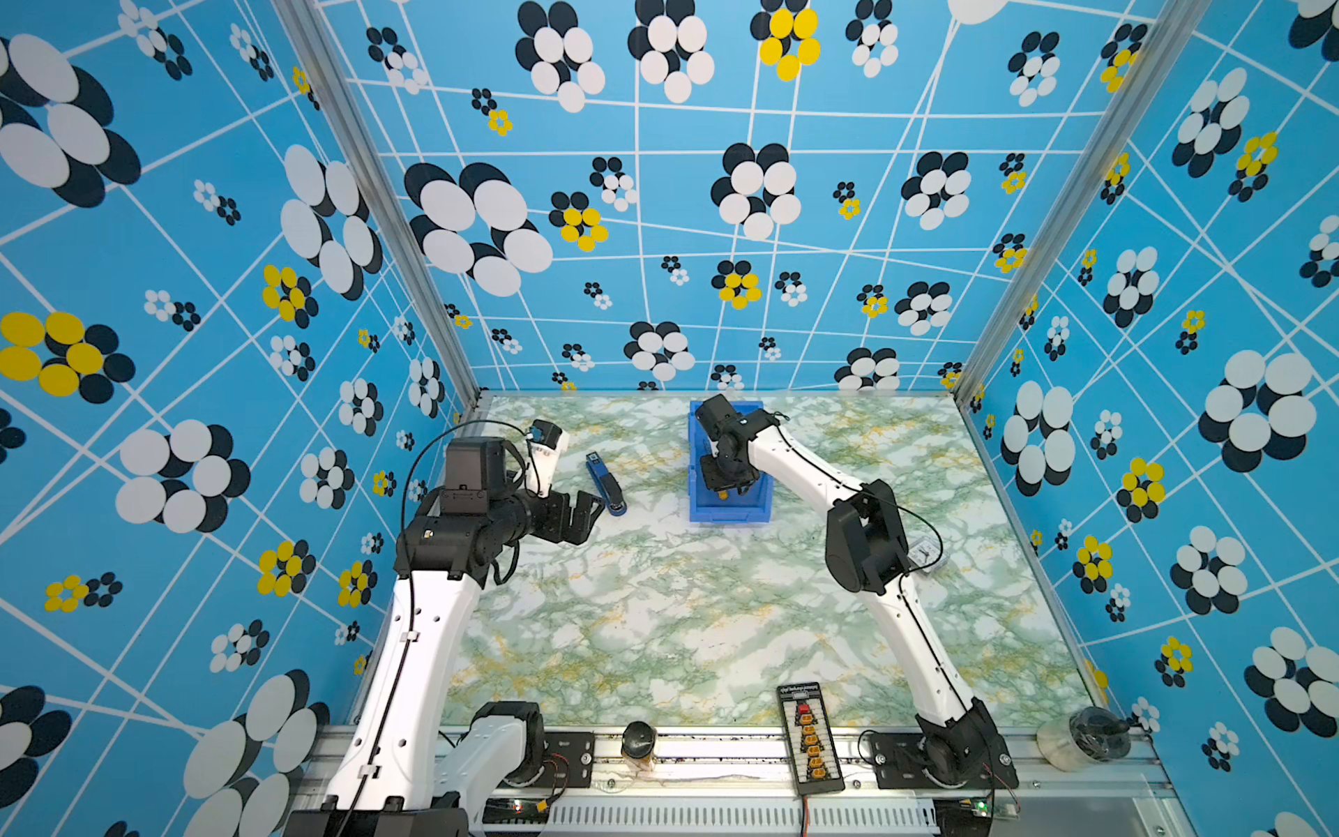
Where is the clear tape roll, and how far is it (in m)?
(1082, 738), 0.674 m
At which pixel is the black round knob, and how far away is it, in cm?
(639, 739), 68.0 cm
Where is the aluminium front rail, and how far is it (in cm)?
(655, 784), 73.8 cm
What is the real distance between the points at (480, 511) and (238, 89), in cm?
60.2
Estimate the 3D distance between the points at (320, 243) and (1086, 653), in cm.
140.5
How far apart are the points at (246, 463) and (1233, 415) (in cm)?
124.0
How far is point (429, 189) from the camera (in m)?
0.891
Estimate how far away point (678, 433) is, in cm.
114.7
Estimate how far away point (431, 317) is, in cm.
106.2
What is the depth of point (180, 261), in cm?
56.0
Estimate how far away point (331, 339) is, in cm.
80.4
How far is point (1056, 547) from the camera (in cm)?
94.9
